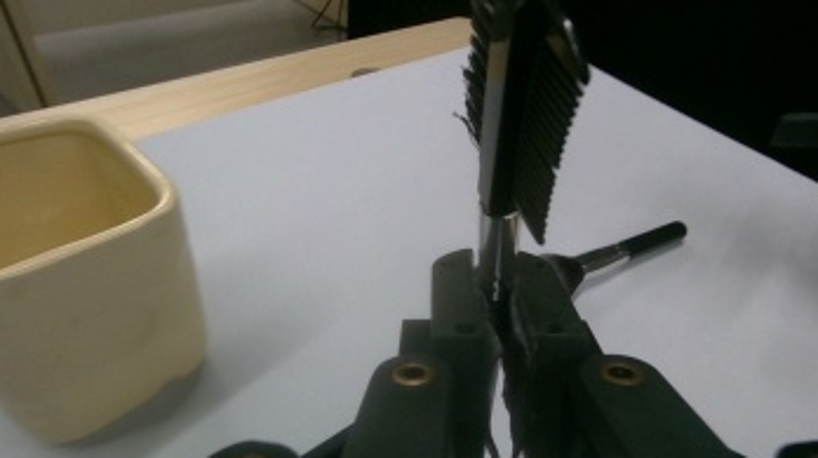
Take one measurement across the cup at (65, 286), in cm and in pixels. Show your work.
Real span ≈ 13.3 cm
Edge pixels: (32, 122), (94, 430)
Span in pixels = √((94 - 32)² + (430 - 122)²) = 314 px
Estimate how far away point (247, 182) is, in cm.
36.8
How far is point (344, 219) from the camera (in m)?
0.36
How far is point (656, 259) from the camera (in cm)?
39.6
